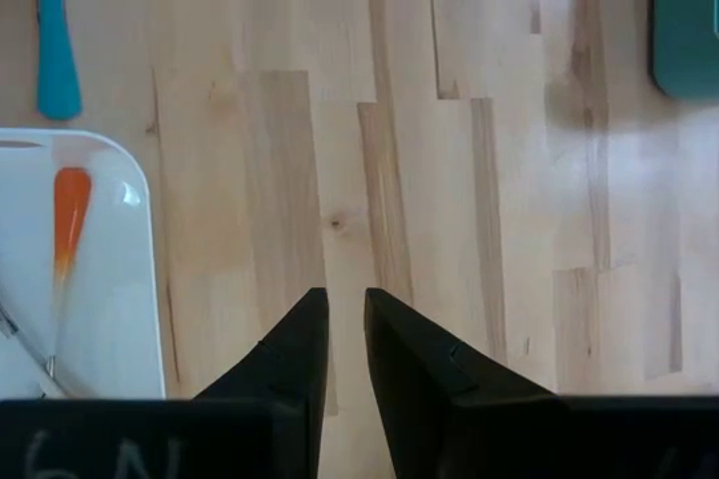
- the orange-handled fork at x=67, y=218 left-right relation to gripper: left
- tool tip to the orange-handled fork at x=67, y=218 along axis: 11.9 centimetres
